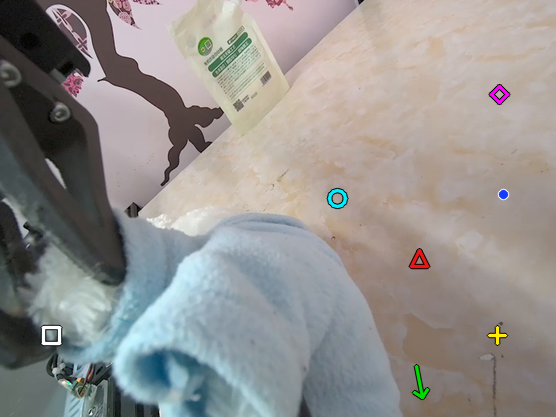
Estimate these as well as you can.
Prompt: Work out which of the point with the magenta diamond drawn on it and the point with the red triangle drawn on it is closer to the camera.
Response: The point with the red triangle drawn on it.

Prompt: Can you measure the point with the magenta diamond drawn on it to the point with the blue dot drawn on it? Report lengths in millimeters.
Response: About 121 millimeters.

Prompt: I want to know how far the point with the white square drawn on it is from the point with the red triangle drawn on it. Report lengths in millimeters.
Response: About 234 millimeters.

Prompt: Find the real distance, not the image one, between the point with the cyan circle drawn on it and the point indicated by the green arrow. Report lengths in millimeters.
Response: About 186 millimeters.

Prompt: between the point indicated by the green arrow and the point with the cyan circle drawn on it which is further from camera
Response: The point with the cyan circle drawn on it.

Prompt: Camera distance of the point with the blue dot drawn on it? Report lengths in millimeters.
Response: About 232 millimeters.

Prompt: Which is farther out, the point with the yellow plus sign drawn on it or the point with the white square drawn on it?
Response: The point with the yellow plus sign drawn on it.

